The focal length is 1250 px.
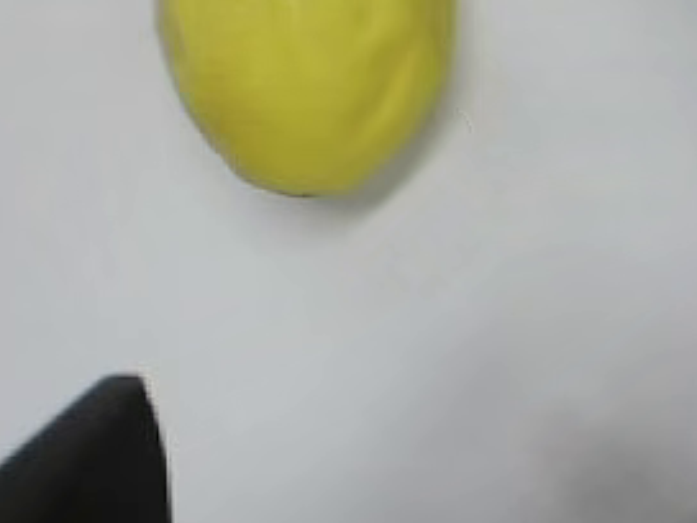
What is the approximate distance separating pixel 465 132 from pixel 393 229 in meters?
0.027

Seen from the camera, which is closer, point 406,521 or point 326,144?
point 326,144

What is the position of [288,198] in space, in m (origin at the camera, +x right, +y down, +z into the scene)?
(-0.013, -0.014, 0.287)

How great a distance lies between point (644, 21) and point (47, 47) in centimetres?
13.3

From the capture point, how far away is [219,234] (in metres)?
0.291

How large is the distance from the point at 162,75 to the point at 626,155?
0.105 meters

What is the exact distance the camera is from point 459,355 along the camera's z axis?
287 millimetres

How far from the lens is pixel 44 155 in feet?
0.963

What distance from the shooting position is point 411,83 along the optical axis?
0.231 m

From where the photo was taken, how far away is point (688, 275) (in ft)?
0.908

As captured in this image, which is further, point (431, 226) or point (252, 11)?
point (431, 226)

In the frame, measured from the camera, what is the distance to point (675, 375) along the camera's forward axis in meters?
0.281

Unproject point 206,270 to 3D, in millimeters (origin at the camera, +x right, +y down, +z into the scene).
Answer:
(-32, 2, 292)

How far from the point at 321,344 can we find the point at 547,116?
73 millimetres

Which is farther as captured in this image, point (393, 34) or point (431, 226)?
point (431, 226)

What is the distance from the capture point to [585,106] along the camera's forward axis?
0.274 m

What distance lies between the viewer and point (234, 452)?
0.978 ft

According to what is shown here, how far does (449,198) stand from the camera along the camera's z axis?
28.2 cm

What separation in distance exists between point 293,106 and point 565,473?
11.3 cm

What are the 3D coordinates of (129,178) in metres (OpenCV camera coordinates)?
(-0.049, -0.019, 0.291)

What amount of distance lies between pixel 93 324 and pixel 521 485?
105 millimetres
